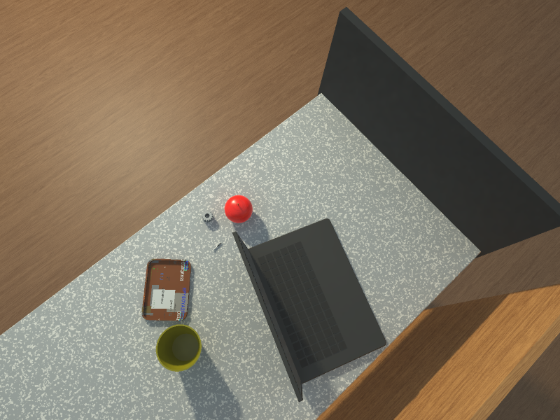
The cup located at (178,348) is at a depth of 92.1 centimeters.
The laptop located at (311,302) is at a depth of 96.1 centimeters.
The estimated depth of the tray located at (166,290) from the camera is 95.8 centimeters.
The spot at pixel (289,23) has a depth from the camera of 222.5 centimeters.
Of the two, the spot at pixel (308,127) and the spot at pixel (15,144), the farther is the spot at pixel (15,144).
The estimated depth of the spot at pixel (374,344) from the camera is 94.3 centimeters.
Of the spot at pixel (156,206) and the spot at pixel (337,409), the camera is farther from the spot at pixel (156,206).
Seen from the camera, the spot at pixel (302,359) lies at a depth of 92.2 centimeters.
